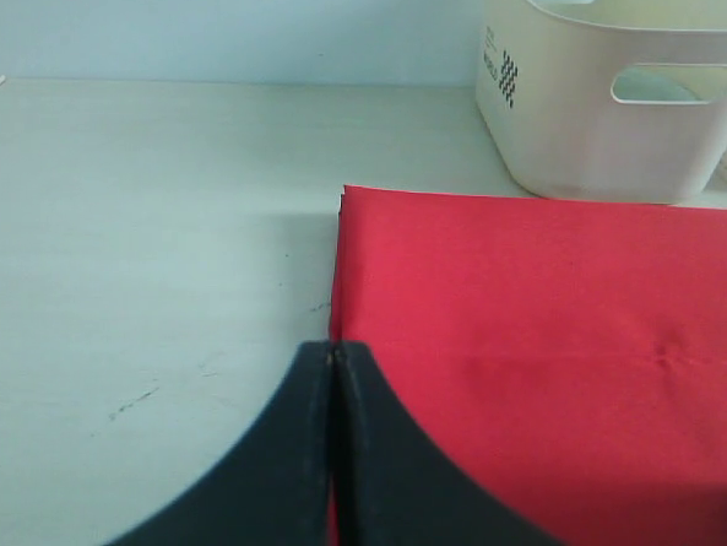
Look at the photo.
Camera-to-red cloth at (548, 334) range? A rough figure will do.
0.33 m
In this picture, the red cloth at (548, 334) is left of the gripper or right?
right
